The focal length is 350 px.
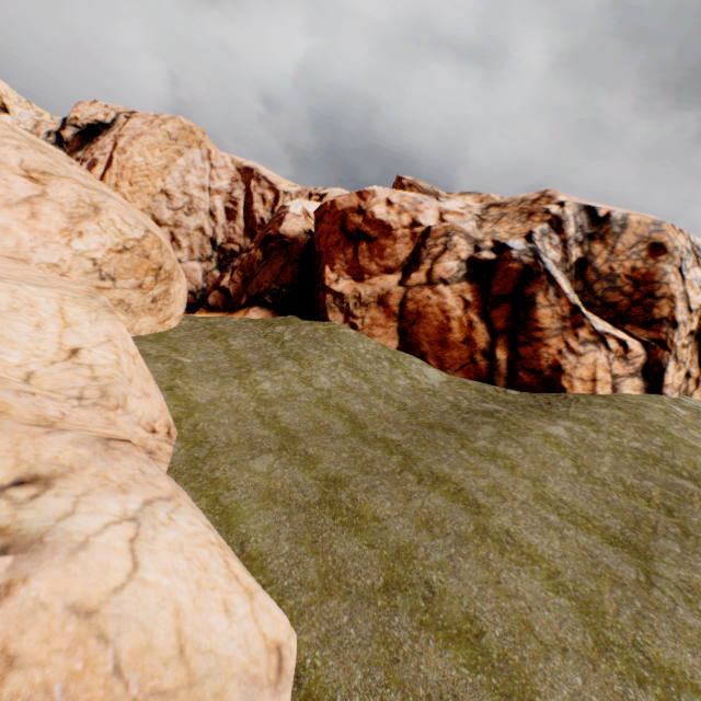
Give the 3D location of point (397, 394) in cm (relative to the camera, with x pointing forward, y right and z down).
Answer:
(1864, 248, 236)

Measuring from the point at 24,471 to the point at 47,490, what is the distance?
1.75ft

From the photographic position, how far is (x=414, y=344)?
77.7 feet

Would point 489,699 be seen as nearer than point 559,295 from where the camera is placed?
Yes

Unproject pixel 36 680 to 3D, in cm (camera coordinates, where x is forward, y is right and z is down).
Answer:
(370, -331, 349)

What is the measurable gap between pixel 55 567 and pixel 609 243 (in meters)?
29.5

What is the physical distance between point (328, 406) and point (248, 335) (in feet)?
31.5

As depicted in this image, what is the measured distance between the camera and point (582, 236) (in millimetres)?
23500

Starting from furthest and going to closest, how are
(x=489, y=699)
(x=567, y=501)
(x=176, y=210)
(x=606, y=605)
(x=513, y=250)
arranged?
(x=176, y=210)
(x=513, y=250)
(x=567, y=501)
(x=606, y=605)
(x=489, y=699)

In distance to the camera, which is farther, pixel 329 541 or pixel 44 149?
pixel 44 149

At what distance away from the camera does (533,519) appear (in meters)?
10.3

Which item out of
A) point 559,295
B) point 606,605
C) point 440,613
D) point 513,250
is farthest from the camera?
point 513,250

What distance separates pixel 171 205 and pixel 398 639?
2297 inches

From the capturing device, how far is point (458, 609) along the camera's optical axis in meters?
7.23

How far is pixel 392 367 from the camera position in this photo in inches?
854

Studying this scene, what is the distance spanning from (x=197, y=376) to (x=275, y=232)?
68.4 ft

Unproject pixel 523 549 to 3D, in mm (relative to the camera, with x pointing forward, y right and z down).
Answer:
(9094, 4476, 5158)

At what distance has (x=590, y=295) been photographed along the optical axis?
75.5ft

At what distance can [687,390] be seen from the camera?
23000mm

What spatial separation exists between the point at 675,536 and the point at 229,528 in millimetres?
12859

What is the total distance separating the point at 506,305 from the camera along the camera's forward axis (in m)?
22.0

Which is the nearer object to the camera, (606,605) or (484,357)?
(606,605)

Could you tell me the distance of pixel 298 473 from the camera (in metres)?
11.1
